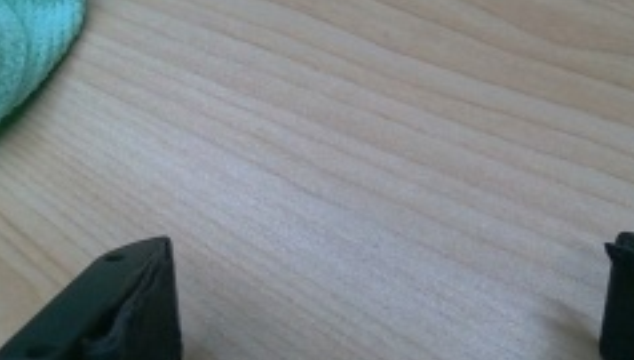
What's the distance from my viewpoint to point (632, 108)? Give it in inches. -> Its depth is about 5.2 in.
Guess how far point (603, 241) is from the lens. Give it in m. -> It's roughly 0.113 m from the lens.
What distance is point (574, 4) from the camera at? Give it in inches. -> The camera is 5.9 in from point (574, 4).
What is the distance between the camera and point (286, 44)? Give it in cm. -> Maybe 14.5 cm.
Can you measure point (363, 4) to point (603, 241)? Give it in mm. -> My estimate is 83 mm.
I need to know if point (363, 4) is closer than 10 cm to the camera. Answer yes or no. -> No.
